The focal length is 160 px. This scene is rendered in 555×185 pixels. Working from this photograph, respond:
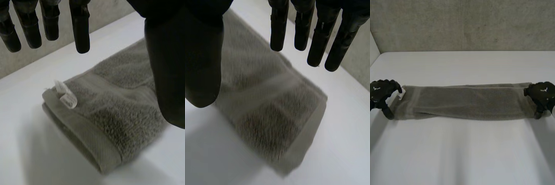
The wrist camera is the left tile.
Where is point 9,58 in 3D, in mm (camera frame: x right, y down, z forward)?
(-304, -123, 574)

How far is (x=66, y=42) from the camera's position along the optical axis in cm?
66.3

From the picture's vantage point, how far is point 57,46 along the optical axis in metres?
0.649

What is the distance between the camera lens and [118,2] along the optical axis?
28.73 inches

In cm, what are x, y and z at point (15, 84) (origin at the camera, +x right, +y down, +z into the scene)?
(-24.3, -2.6, 49.8)

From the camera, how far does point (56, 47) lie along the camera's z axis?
64.9 centimetres

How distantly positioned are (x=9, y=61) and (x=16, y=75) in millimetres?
67

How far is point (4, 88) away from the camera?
49.3 cm

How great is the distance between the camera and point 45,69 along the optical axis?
0.522 meters

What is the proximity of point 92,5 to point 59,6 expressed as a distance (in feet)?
0.472

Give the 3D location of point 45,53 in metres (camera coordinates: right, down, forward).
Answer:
(-0.187, -0.153, 0.633)

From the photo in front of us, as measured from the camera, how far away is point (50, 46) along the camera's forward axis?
63.6 cm

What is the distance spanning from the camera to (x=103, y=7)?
702 millimetres

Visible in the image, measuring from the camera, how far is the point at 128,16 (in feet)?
2.418
